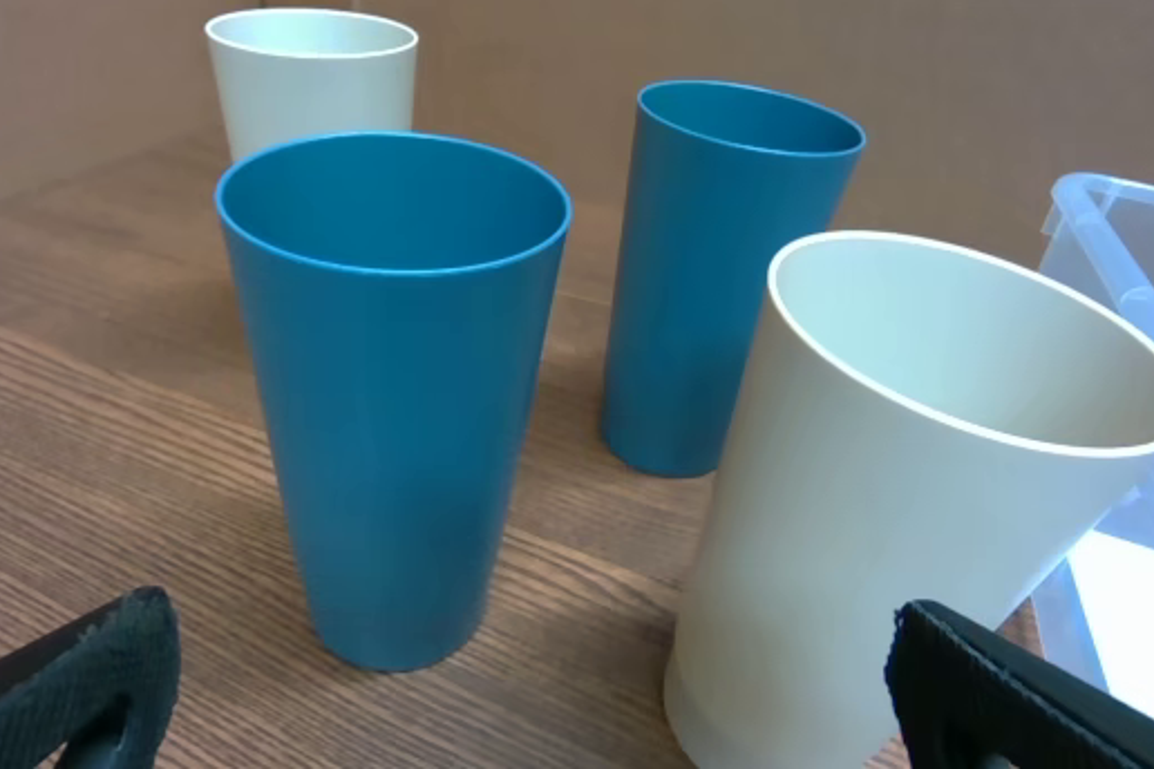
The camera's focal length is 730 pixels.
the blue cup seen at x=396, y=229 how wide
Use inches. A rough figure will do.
3
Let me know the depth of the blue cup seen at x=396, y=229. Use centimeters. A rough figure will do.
24
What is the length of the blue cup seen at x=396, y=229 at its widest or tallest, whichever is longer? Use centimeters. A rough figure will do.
17
